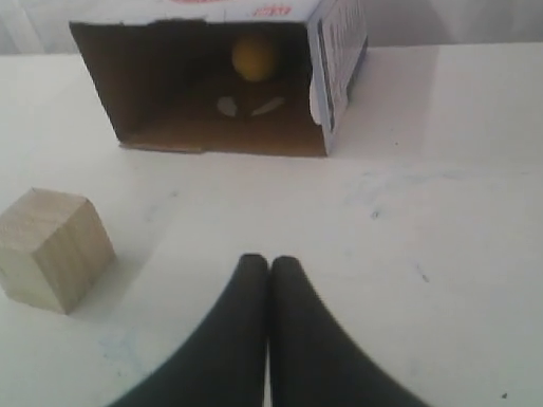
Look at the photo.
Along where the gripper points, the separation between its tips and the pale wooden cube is 0.221 m.
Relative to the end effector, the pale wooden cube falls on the left.
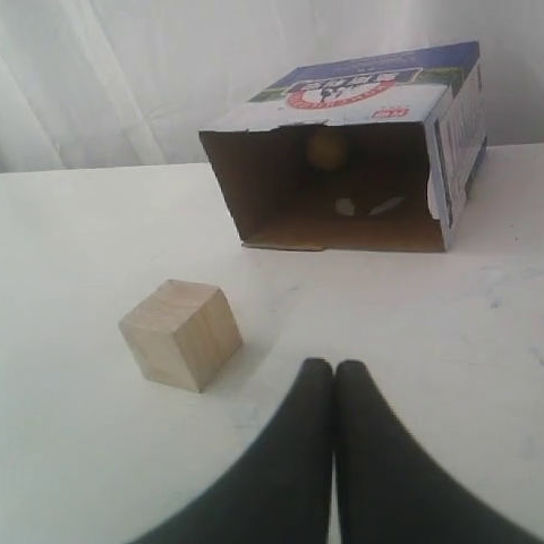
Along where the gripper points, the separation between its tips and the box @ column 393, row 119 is 0.387 m.
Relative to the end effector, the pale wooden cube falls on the left.
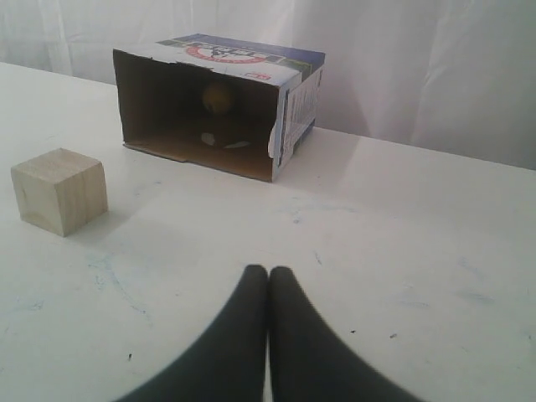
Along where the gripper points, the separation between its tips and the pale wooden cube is 0.277 m.
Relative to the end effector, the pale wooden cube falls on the left.
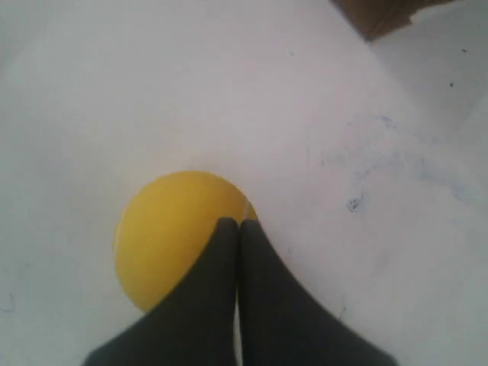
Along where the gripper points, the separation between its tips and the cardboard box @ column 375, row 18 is 0.109 m.
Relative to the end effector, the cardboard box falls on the right.
